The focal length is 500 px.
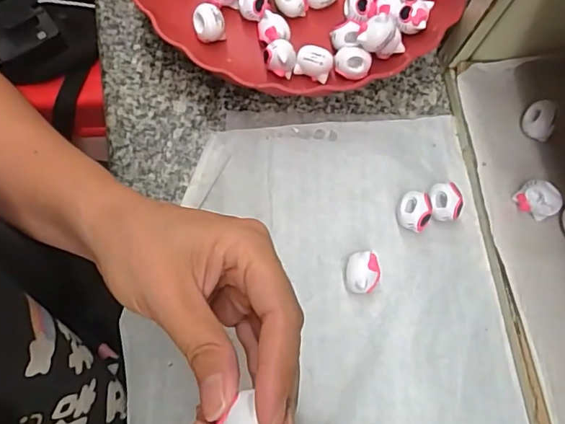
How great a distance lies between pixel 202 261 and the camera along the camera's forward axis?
7.72 inches

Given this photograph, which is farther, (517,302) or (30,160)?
(517,302)

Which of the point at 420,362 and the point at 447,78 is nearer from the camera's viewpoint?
the point at 420,362

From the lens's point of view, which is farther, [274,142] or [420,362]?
[274,142]

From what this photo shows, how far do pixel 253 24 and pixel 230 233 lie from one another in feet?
0.76

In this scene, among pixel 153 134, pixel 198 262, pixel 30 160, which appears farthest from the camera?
pixel 153 134

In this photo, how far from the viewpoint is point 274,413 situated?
0.17 metres

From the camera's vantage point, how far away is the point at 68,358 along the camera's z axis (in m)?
0.26

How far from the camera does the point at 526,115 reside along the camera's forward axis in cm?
34.0

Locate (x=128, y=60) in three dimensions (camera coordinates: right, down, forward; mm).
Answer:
(-114, -112, 369)

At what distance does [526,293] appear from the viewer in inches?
12.42

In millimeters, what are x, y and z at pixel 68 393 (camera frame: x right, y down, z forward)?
(-111, 94, 259)

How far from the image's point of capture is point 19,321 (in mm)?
224

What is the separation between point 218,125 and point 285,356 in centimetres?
22.1

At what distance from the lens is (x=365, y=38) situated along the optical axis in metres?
0.34

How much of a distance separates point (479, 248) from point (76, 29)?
1.881 ft

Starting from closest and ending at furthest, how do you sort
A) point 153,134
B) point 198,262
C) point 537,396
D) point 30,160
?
point 198,262 < point 30,160 < point 537,396 < point 153,134

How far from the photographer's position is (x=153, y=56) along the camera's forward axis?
37.1cm

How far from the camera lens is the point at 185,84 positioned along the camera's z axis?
1.201ft

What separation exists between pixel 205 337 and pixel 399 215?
0.18m

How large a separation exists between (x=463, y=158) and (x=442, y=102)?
4.6 cm

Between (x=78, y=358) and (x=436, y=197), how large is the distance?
0.24 m

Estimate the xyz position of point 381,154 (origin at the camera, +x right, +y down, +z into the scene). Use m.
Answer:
(0.069, -0.040, 0.352)
